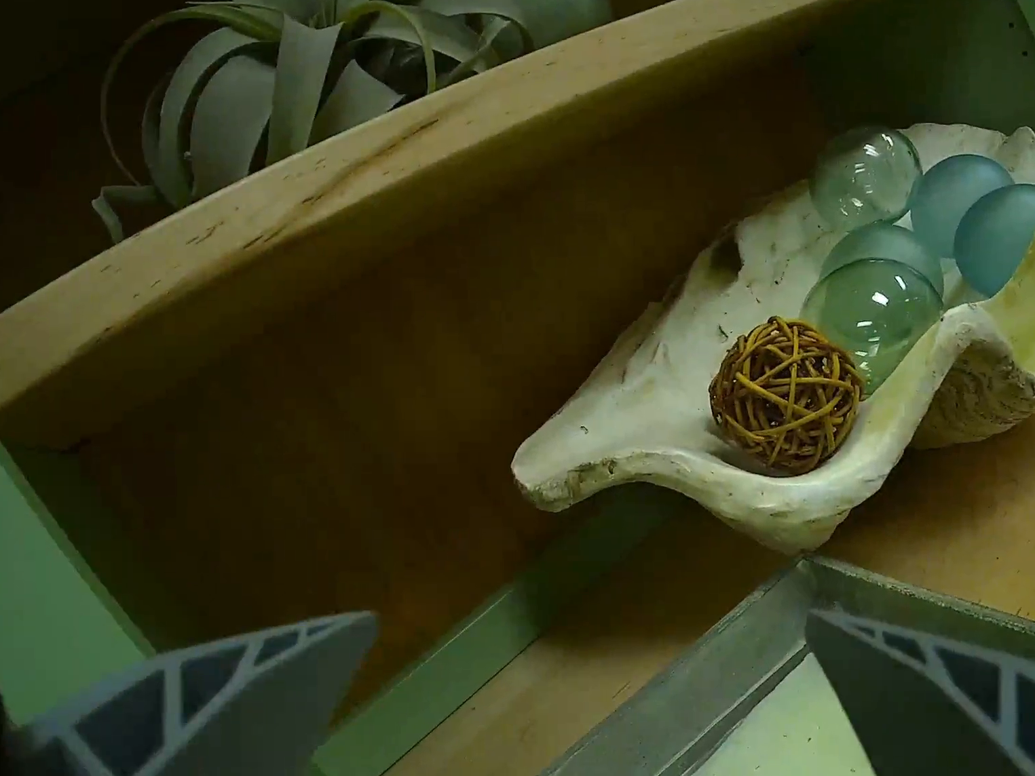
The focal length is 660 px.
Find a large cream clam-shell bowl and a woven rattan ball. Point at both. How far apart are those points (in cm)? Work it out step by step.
Large cream clam-shell bowl: at (1008, 355), depth ≈ 30.7 cm
Woven rattan ball: at (784, 392), depth ≈ 36.5 cm
Difference across the image ≈ 9.7 cm
Depth difference = 36.5 − 30.7 = 5.8 cm
Total distance = √(difference across the image² + depth difference²) = √(9.7² + 5.8²) = 11.3 cm
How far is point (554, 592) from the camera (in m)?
0.59
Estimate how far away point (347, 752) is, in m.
0.50
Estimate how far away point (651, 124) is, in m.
0.67
